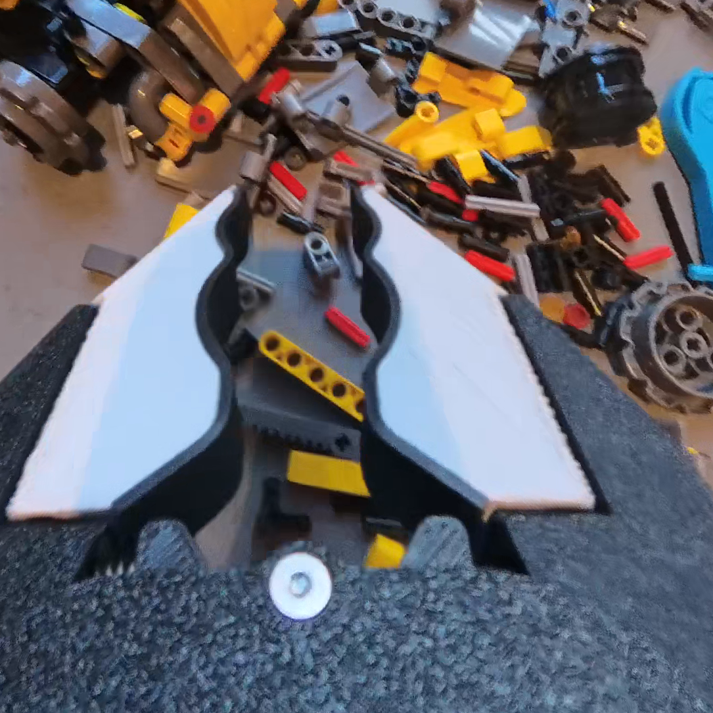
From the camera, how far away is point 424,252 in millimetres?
108

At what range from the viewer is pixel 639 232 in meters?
0.183

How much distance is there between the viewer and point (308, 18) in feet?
0.561

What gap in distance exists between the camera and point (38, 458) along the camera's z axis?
6.8cm

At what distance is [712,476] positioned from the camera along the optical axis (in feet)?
0.593

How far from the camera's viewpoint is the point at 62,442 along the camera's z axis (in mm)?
70

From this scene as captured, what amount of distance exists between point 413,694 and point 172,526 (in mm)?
29

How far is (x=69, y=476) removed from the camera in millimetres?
67

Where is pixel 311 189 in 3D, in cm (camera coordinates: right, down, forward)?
(-1.5, -5.8, 17.0)

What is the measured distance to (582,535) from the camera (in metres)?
0.069

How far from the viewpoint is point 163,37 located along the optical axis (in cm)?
12.9

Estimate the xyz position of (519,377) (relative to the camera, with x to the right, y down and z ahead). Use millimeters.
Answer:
(24, 2, 85)

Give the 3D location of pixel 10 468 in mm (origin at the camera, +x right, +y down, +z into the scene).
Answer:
(-44, 13, 67)
